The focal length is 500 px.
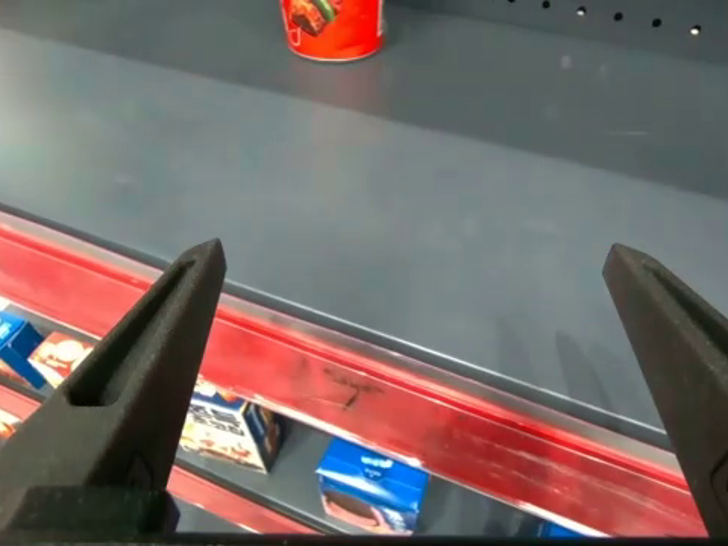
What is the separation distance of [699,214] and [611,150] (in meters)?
0.05

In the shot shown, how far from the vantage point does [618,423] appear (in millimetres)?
153

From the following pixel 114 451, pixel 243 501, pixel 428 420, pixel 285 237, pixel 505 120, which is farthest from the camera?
pixel 243 501

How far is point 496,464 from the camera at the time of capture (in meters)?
0.17

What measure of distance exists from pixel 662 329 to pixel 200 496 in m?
0.56

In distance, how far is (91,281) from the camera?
20.6 cm

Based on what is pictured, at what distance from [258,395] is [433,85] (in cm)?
18.6

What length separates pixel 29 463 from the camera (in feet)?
0.22

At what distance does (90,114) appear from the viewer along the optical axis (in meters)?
0.26

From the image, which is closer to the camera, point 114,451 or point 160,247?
point 114,451

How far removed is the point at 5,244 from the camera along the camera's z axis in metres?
0.22

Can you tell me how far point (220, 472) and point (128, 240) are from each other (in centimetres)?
39.6

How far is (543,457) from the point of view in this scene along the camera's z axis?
161 millimetres

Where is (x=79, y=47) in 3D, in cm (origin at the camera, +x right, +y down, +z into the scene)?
(-17.2, -13.6, 30.3)

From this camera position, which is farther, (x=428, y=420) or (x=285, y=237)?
(x=285, y=237)

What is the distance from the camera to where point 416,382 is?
167 mm

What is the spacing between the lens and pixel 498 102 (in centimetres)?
25.9

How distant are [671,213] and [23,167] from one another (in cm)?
29.4

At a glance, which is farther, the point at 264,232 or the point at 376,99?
the point at 376,99

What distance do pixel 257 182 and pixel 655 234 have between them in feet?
0.57

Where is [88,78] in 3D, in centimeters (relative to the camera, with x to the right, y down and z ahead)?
(-15.5, -11.0, 28.2)

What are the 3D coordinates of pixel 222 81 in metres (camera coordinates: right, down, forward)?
(-0.079, -0.108, 0.280)

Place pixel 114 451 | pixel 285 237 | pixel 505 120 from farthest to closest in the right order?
pixel 505 120, pixel 285 237, pixel 114 451
